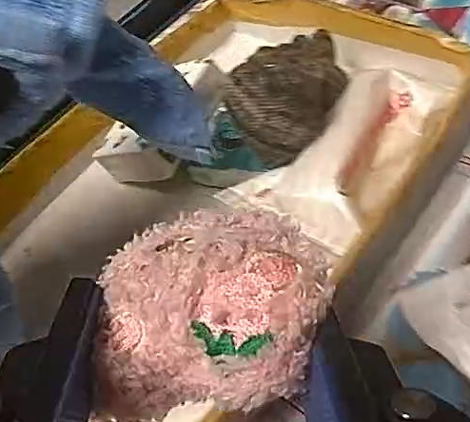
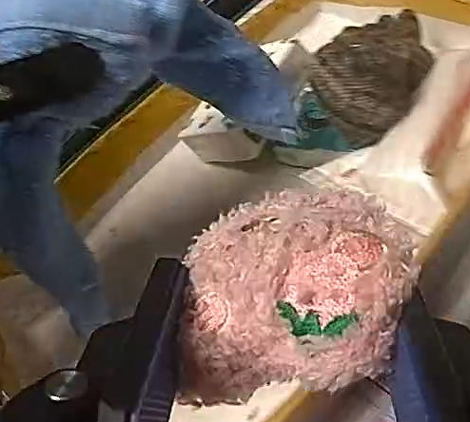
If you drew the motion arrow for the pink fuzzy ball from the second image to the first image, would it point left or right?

left

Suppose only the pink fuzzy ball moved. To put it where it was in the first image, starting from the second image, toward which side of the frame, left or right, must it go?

left

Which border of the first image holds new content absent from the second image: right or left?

right

